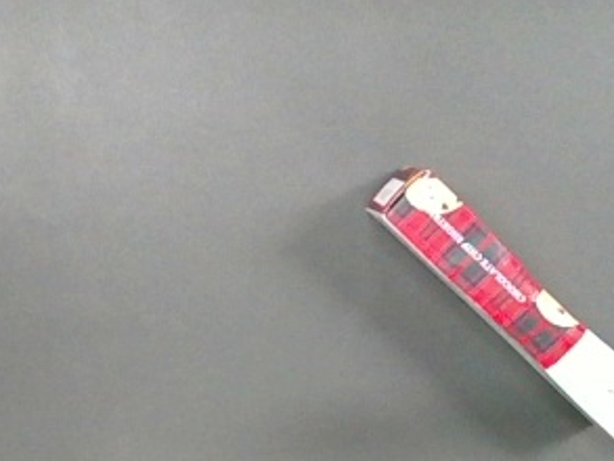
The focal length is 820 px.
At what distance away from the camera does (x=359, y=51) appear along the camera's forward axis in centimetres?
58.8

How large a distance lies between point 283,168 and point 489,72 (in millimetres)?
155

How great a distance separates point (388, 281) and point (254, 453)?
6.42 inches

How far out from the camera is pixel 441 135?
0.598 m

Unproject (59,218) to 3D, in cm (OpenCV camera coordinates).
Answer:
(-17.8, -0.9, 57.6)

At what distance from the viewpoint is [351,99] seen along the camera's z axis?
0.590 meters

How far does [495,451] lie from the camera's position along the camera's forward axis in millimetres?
615

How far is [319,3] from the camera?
583mm

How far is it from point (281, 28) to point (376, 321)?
21.7 cm

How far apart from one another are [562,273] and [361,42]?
0.218 metres

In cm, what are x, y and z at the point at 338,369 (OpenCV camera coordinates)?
(2.3, 10.4, 60.4)

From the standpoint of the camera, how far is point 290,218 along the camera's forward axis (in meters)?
0.592

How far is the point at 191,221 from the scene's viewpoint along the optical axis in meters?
0.585

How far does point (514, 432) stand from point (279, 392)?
179mm

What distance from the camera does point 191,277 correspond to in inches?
23.16

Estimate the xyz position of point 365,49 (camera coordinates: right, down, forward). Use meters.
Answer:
(0.038, -0.123, 0.588)

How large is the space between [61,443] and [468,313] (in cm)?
31.9

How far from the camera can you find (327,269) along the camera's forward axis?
59.8 cm
